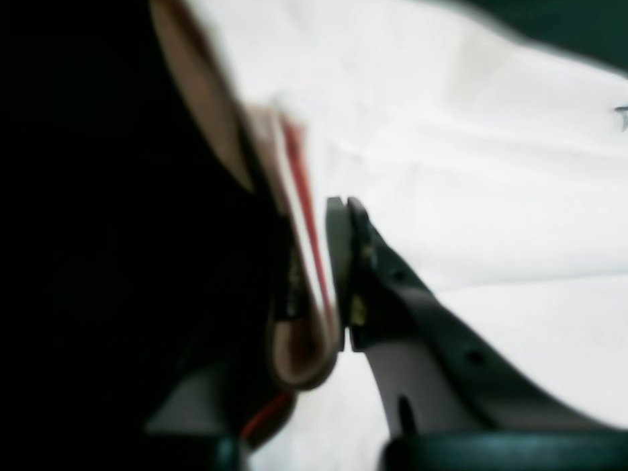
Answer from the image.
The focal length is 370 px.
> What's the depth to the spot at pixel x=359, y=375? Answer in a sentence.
From the lens, the spot at pixel x=359, y=375 is about 0.147 m away.
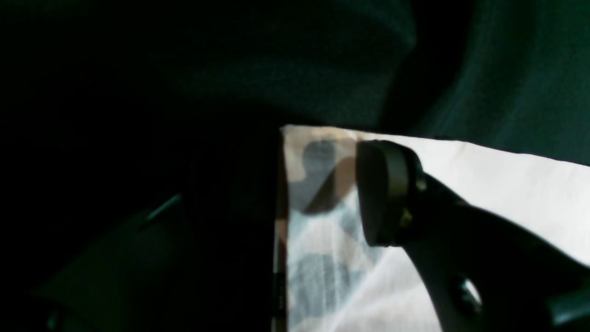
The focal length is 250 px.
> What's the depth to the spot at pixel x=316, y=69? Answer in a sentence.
From the lens, the spot at pixel x=316, y=69 is about 0.104 m away.
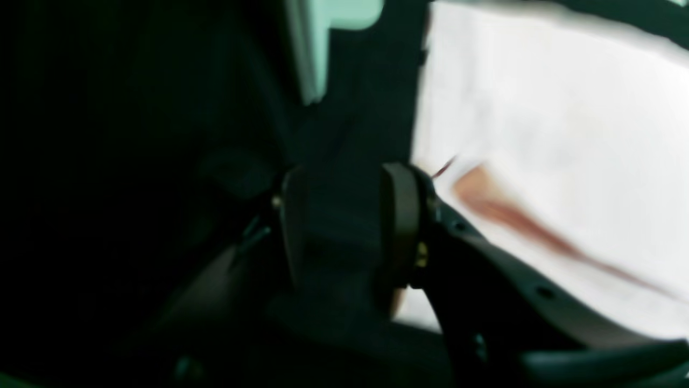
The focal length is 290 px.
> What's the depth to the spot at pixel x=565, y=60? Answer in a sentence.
From the lens, the spot at pixel x=565, y=60 is about 0.301 m away.
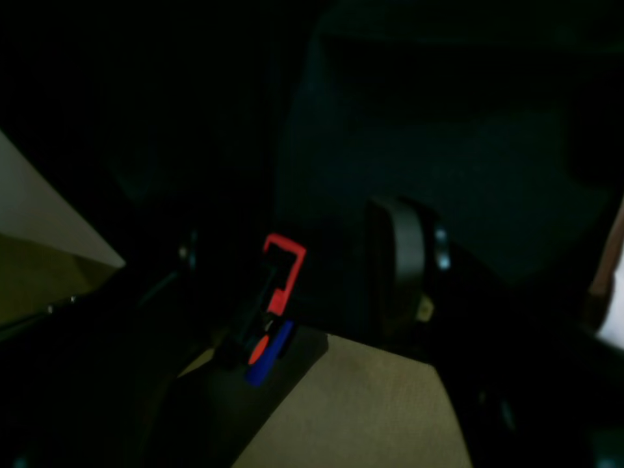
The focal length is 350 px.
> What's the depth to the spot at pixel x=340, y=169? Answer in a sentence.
From the lens, the spot at pixel x=340, y=169 is about 0.213 m away.
